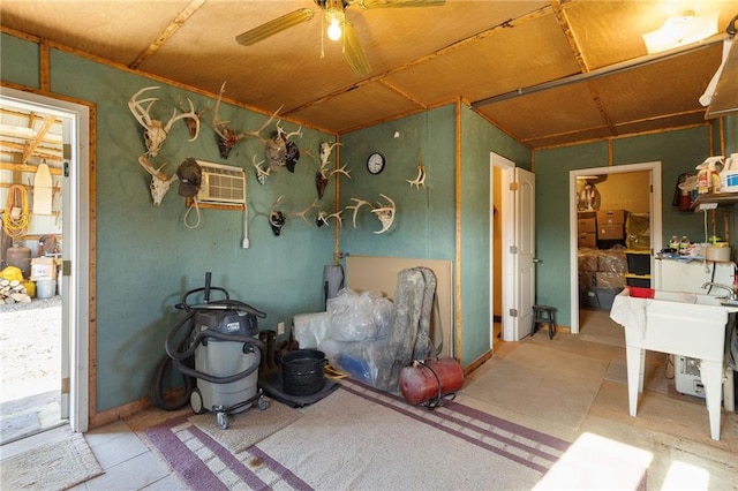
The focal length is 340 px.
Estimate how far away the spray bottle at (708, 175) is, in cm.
257.6
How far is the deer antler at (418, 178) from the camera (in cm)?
341.0
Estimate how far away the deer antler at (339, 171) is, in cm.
407.0
